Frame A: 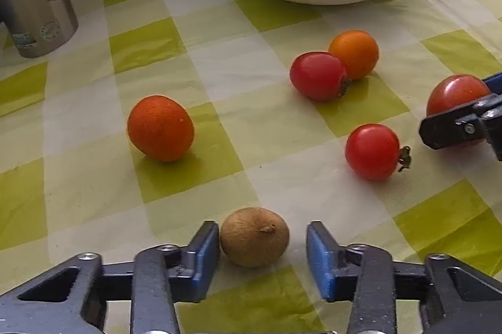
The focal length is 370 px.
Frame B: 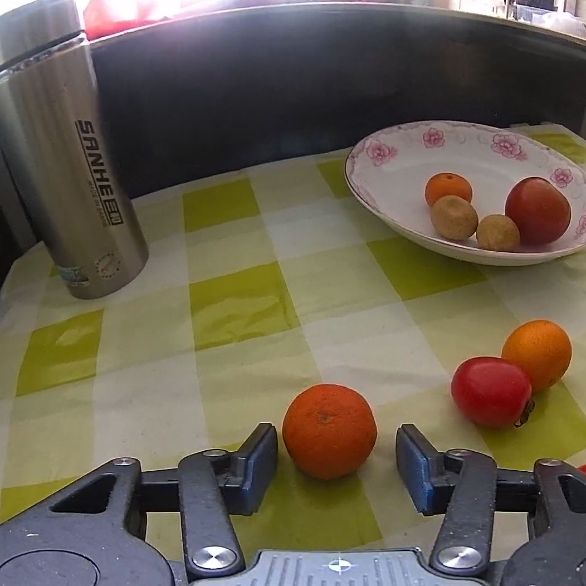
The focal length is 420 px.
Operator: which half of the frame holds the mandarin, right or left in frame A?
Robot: left
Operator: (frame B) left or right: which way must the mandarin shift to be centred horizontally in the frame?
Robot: left
